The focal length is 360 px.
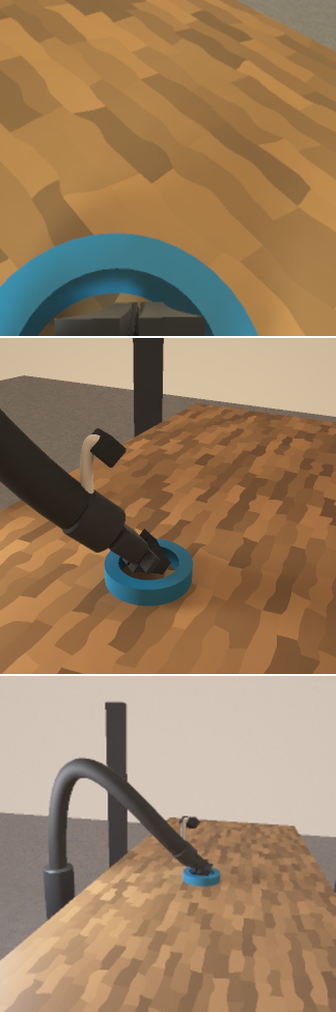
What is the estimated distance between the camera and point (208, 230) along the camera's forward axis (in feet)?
0.675

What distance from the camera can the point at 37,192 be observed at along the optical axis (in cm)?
20.3

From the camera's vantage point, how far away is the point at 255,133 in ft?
0.897

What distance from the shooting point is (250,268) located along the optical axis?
0.194 m

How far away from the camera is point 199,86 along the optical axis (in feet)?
1.002

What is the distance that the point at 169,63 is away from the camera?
0.323 metres

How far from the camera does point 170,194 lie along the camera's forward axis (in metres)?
0.218
